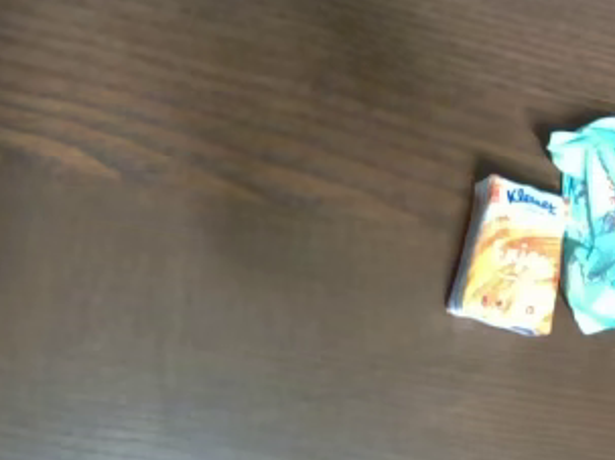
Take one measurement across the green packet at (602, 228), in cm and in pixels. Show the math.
Actual span ≈ 11.1 cm
Endpoints: (598, 331), (607, 118)
Span in the image = √((607 - 598)² + (331 - 118)²) = 213 px
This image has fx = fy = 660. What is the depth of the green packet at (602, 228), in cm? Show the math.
Depth = focal length · actual span / span in the image = 660 · 11.1 / 213 = 34.4 cm
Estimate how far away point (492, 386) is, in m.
0.362
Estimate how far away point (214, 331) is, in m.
0.343
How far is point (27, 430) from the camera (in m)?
0.327
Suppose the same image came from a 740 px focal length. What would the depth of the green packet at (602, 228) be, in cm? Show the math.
Depth = focal length · actual span / span in the image = 740 · 11.1 / 213 = 38.6 cm
